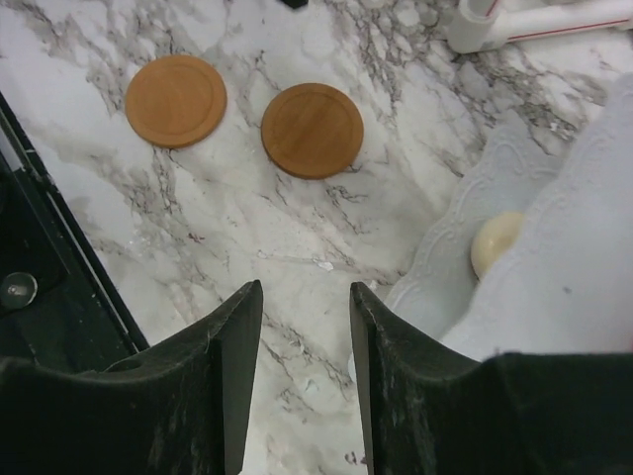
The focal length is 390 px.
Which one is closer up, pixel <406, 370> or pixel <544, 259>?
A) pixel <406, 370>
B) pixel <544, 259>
A) pixel <406, 370>
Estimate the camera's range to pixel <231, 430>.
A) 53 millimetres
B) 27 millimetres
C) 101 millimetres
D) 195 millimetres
C) 101 millimetres
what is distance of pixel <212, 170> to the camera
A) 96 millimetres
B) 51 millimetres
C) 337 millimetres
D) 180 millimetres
C) 337 millimetres
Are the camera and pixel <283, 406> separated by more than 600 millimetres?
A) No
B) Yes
A) No
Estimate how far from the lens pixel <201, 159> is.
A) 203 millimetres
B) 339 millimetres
B) 339 millimetres
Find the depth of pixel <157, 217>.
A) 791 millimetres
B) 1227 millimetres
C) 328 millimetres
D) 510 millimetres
C) 328 millimetres
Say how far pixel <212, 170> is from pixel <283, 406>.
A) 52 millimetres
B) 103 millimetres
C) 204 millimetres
C) 204 millimetres
